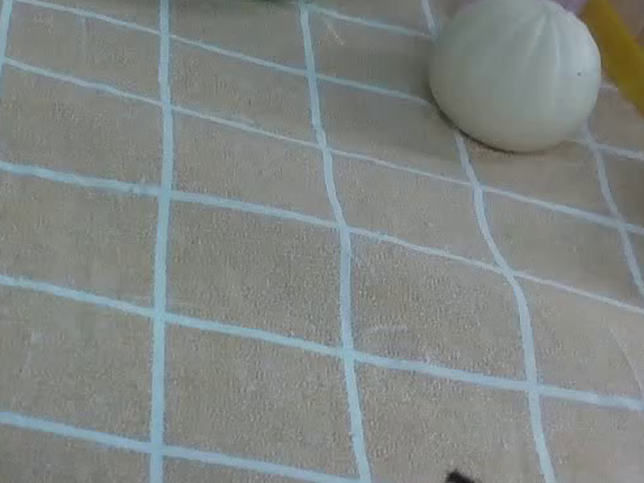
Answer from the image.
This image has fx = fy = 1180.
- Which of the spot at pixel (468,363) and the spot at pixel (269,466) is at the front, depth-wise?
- The spot at pixel (269,466)
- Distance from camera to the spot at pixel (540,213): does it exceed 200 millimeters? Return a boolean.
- True
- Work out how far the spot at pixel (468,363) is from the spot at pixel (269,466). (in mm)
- 70 millimeters
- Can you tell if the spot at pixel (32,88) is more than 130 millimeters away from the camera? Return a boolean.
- True
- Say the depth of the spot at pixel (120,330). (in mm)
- 258 millimeters
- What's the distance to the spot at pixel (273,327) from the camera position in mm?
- 278 millimeters
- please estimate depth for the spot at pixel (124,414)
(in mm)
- 241 millimeters
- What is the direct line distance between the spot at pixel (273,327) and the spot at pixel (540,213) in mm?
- 111 millimeters
